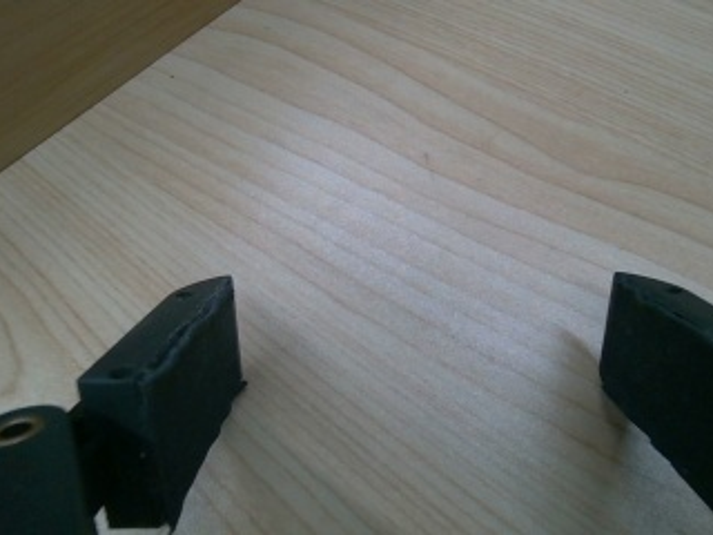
(1) How far is the spot at pixel x=591, y=259 from where the picture was taken (centimetres)? Reply in plain English.
Solution: 11.2 centimeters.
(2) the depth at the spot at pixel x=306, y=277 (centimetres)? Reply in plain English.
Solution: 11.3 centimeters, roughly.
(3) Distance from the spot at pixel x=275, y=123 to the spot at pixel x=415, y=217 (centimetres)? Reply in plain English.
Solution: It comes to 5.0 centimeters.
(4) So how far away from us is the spot at pixel x=190, y=502 in this picture (centimetres)? Reply in plain English.
Solution: The camera is 9.1 centimeters from the spot at pixel x=190, y=502.
(5) what's the real distance the spot at pixel x=190, y=502 to the spot at pixel x=591, y=259
Use centimetres. Reply in plain English.
Solution: Around 10.0 centimeters.
